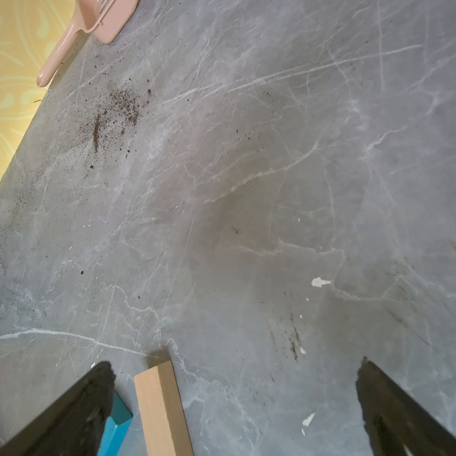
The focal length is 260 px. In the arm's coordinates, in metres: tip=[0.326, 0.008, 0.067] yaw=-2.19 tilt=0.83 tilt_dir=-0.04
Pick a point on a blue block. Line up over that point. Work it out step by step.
Blue block: at (115, 427)
Where the gripper would land: (287, 345)
Error right in the image ≈ -0.129 m
Error up in the image ≈ -0.065 m
Image right, in the arm's axes = (cos(yaw), sin(yaw)) = (cos(-2.19), sin(-2.19)) = (-0.580, -0.814)
Image up, in the arm's axes = (-sin(yaw), cos(yaw)) = (0.814, -0.580)
Move = error right * image right + error up * image up = -0.129 * (-0.580, -0.814) + (-0.065) * (0.814, -0.580) = (0.022, 0.143) m
Target = tip + move = (0.326, 0.008) + (0.022, 0.143) = (0.348, 0.151) m
Length of the move = sqrt(0.022^2 + 0.143^2) = 0.145 m
Lined up before moving (within 0.02 m)? 0.145 >= 0.02, so no
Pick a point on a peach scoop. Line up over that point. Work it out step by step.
Peach scoop: at (89, 24)
Where the gripper would land: (287, 345)
Error right in the image ≈ -0.210 m
Error up in the image ≈ 0.302 m
Image right, in the arm's axes = (cos(yaw), sin(yaw)) = (cos(-2.19), sin(-2.19)) = (-0.580, -0.814)
Image up, in the arm's axes = (-sin(yaw), cos(yaw)) = (0.814, -0.580)
Move = error right * image right + error up * image up = -0.210 * (-0.580, -0.814) + 0.302 * (0.814, -0.580) = (0.368, -0.004) m
Target = tip + move = (0.326, 0.008) + (0.368, -0.004) = (0.694, 0.004) m
Length of the move = sqrt(0.368^2 + (-0.004)^2) = 0.368 m
Lined up before moving (within 0.02 m)? 0.368 >= 0.02, so no
